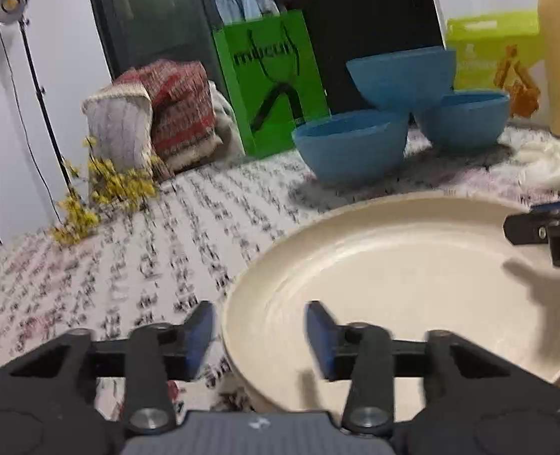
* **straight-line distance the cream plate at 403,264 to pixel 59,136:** 190.1 centimetres.
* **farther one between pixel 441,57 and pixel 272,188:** Pixel 272,188.
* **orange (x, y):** No orange visible.
